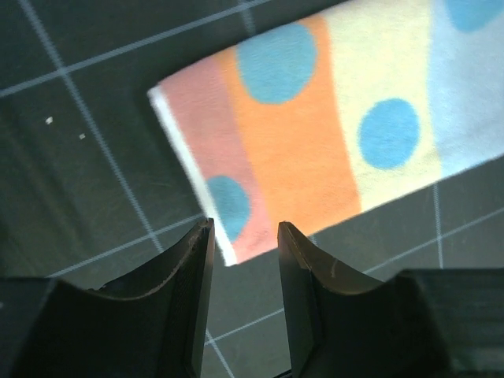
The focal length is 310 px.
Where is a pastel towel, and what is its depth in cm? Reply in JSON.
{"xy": [361, 102], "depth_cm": 18.9}
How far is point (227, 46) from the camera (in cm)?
17.8
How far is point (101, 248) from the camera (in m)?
0.20
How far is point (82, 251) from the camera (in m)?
0.20
